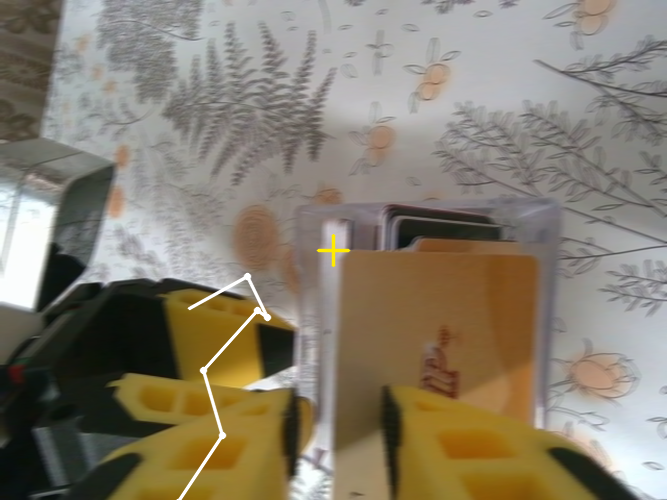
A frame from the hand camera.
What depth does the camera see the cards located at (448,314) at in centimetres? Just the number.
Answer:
10.0
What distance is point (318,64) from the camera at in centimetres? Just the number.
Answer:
21.9
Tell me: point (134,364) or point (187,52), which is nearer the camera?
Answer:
point (134,364)
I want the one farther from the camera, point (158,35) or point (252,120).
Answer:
point (158,35)
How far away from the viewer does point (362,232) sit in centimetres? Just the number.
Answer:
13.9
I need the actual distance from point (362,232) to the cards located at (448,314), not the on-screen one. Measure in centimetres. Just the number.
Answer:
4.8
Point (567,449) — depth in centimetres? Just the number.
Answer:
6.2
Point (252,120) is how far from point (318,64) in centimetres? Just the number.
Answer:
5.5
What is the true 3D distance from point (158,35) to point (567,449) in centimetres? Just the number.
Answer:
35.7
